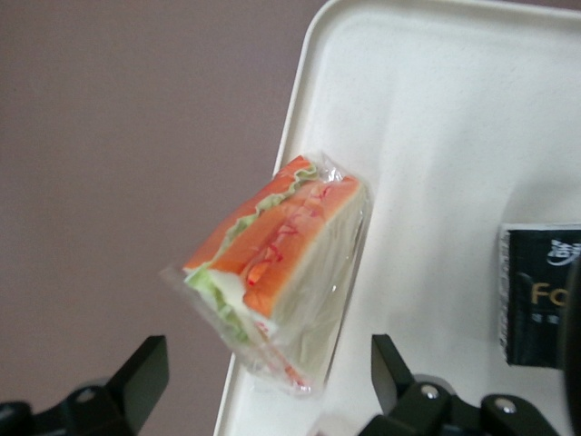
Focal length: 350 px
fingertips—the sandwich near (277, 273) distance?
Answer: 4.0 centimeters
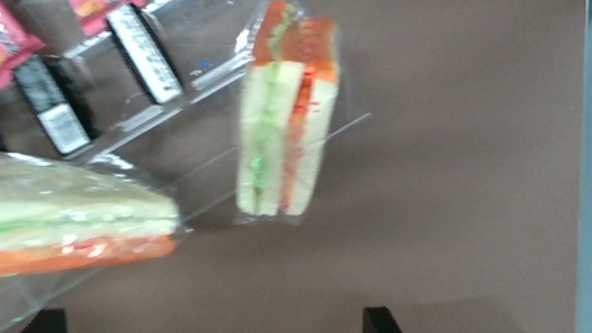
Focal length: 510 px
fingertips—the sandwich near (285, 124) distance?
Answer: 14.1 centimeters
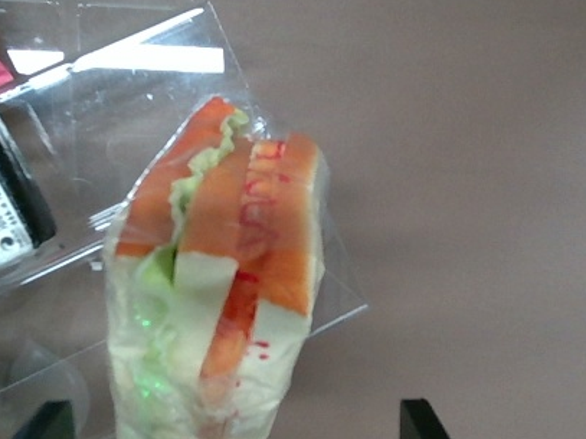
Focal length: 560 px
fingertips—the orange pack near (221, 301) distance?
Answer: 3.3 centimeters
